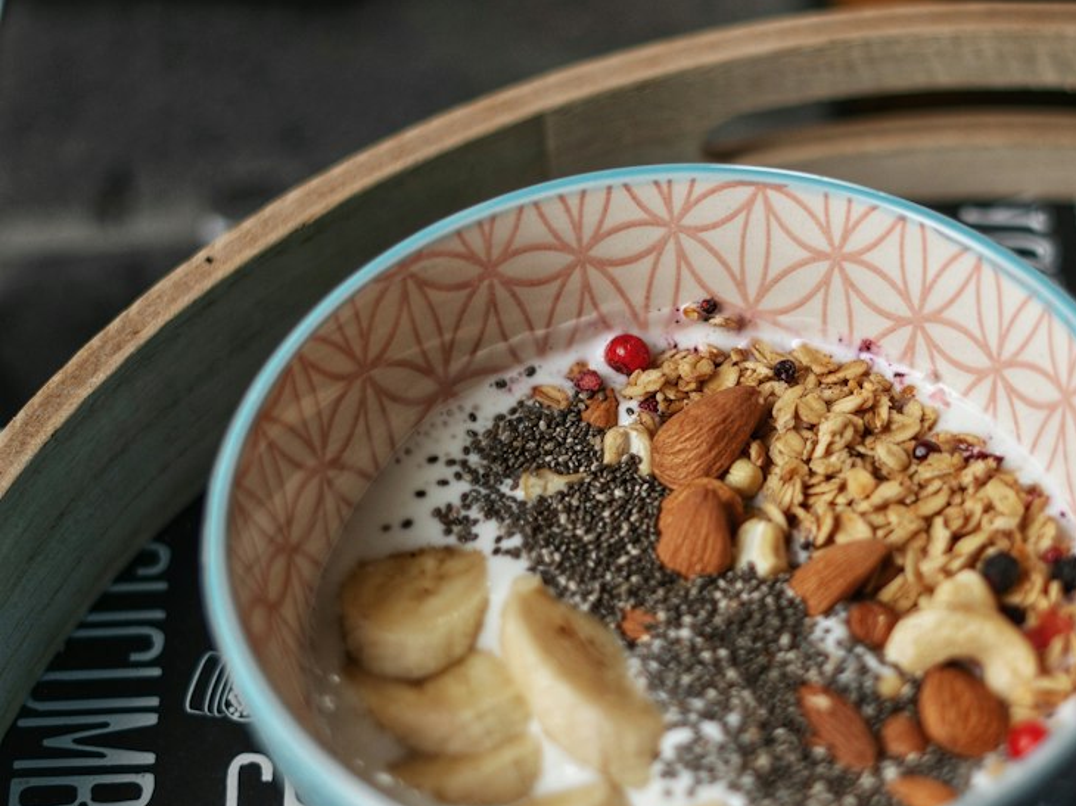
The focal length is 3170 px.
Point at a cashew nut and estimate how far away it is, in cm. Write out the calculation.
Position in the image: (964, 644)
Edge pixels: (891, 628), (1036, 666)
Span in the image = √((1036 - 891)² + (666 - 628)²) = 150 px
Real span ≈ 2.4 cm
Depth = focal length × real span / span in the image = 3170 × 2.4 / 150 = 50.7 cm
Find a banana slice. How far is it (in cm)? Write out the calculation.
Position in the image: (580, 684)
Edge pixels: (513, 587), (646, 777)
Span in the image = √((646 - 513)² + (777 - 587)²) = 232 px
Real span ≈ 3.6 cm
Depth = focal length × real span / span in the image = 3170 × 3.6 / 232 = 49.2 cm
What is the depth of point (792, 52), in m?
0.593
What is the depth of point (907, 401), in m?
0.544
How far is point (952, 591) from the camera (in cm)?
50.7
